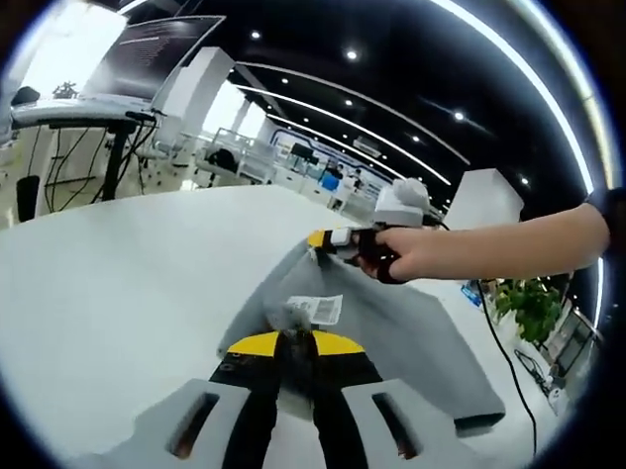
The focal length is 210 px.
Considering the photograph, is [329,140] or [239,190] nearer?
[239,190]

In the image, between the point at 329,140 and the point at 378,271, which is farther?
the point at 329,140

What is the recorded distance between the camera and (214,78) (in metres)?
3.031

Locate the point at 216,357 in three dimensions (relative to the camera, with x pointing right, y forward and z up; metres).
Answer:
(-0.063, 0.111, -0.081)

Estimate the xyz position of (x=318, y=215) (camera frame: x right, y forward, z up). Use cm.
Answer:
(2.0, 76.3, 7.0)

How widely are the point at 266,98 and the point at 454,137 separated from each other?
4903 millimetres

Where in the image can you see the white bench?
(114, 284)

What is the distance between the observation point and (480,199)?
2.744m

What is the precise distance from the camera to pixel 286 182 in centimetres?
275.5

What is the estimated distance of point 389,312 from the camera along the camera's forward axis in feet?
0.968

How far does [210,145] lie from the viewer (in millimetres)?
2302

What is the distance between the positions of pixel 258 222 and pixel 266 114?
243.53 inches

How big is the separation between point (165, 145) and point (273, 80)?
11.361 feet

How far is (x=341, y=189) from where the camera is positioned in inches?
127.67

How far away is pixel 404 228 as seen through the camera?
250 millimetres

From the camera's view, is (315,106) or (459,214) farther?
(315,106)

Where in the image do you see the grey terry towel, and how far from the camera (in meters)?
(390, 338), 0.225 meters

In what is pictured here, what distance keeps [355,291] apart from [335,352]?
23.2 centimetres

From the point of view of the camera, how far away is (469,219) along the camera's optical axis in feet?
9.438
